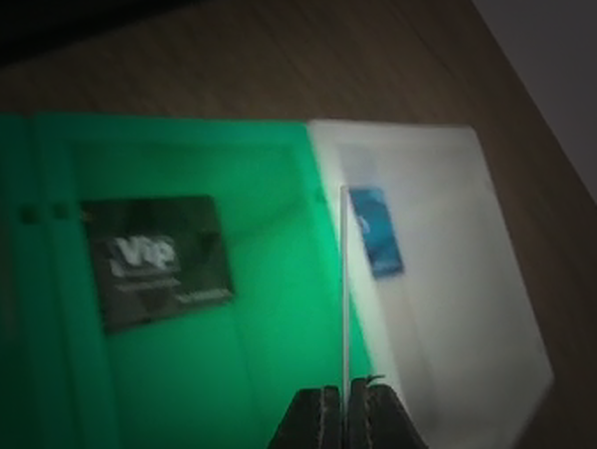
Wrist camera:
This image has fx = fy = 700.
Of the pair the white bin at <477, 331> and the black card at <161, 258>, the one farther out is the white bin.
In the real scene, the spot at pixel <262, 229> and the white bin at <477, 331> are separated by 14.2cm, point to point.
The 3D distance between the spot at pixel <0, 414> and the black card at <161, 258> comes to 10.1cm.
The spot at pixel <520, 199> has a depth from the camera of 53.1cm.
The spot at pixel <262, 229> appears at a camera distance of 32.3cm.
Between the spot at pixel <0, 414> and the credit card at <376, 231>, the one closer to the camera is the spot at pixel <0, 414>.
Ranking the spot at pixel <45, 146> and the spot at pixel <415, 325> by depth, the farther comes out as the spot at pixel <415, 325>.
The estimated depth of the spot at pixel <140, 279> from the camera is 31.2cm.
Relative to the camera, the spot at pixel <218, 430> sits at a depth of 32.5cm.
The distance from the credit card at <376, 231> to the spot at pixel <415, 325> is 6.0cm.
